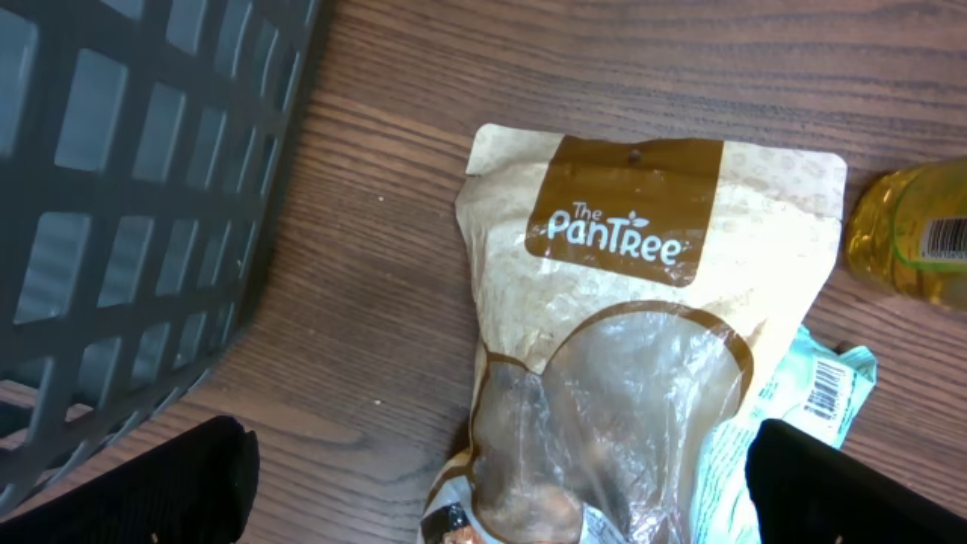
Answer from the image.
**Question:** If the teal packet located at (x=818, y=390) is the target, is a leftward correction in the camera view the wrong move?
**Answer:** Yes

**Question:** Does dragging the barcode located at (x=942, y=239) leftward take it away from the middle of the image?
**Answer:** No

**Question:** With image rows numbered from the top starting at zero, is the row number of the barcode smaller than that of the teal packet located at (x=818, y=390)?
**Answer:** Yes

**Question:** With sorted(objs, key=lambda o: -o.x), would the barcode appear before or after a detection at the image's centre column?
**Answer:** Before

